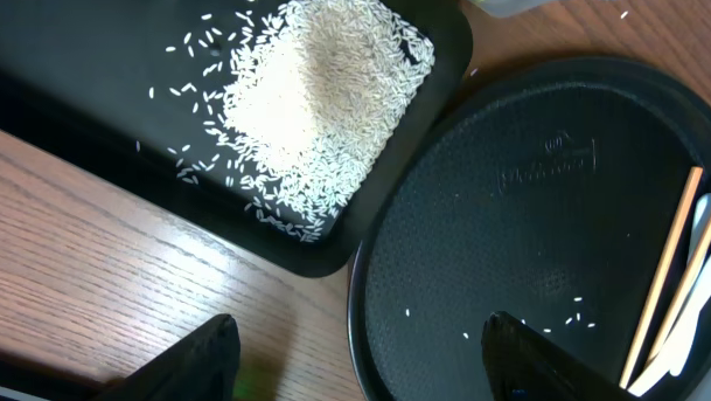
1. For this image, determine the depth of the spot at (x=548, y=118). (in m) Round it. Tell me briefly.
Along the camera's viewing axis, the spot at (x=548, y=118) is 0.28 meters out.
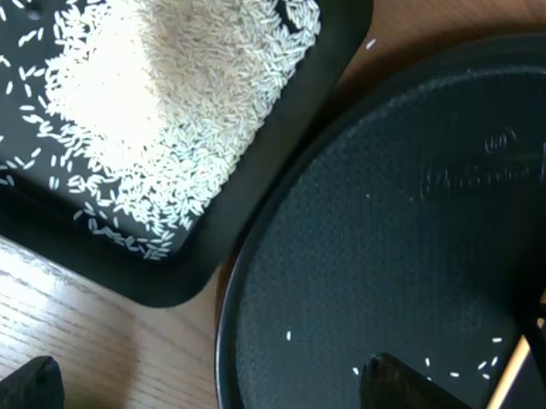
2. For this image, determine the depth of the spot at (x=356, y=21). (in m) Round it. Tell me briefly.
Along the camera's viewing axis, the spot at (x=356, y=21) is 0.23 meters out.
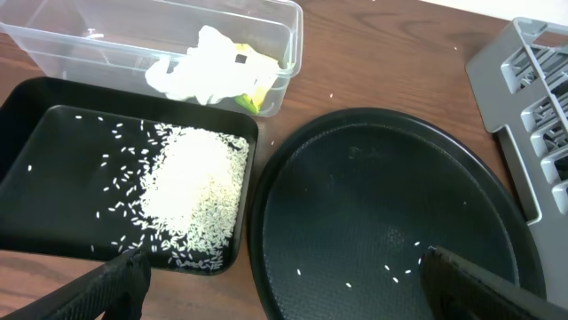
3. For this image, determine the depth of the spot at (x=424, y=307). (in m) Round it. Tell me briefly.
Along the camera's viewing axis, the spot at (x=424, y=307) is 0.32 meters out.
